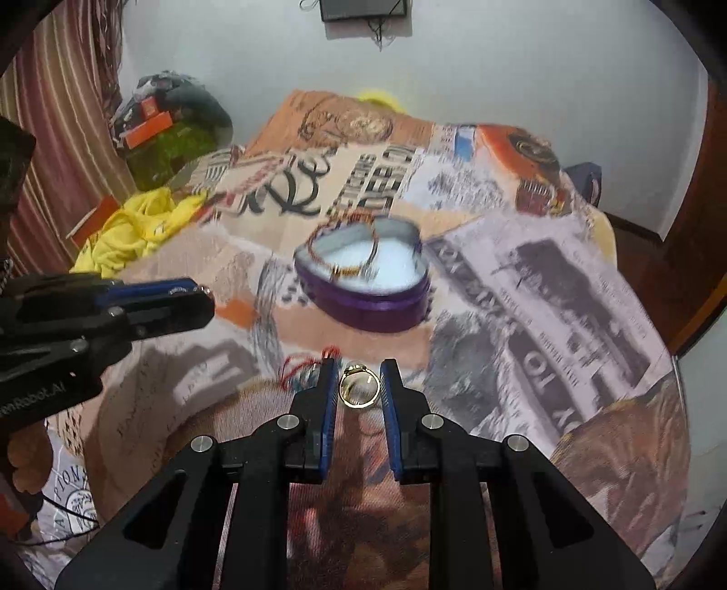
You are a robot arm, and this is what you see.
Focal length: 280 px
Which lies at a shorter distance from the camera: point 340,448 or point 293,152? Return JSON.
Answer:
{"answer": "point 340,448"}
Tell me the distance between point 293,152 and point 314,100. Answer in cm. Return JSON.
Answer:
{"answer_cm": 22.1}
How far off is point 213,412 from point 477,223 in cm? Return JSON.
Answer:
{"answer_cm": 27.8}
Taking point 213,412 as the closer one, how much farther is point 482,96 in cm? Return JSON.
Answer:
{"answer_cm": 84.5}
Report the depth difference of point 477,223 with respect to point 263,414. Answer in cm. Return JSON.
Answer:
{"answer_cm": 11.4}
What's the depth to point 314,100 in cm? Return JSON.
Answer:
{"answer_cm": 57.3}
